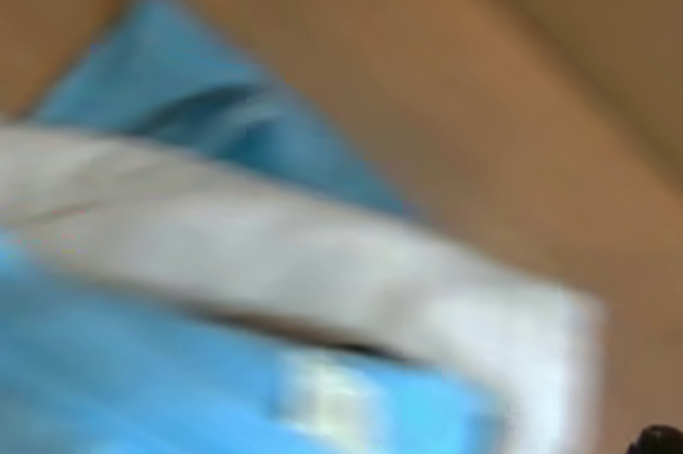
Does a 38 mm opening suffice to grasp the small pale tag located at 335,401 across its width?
Yes
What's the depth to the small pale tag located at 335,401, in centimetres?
Approximately 21.8 cm.
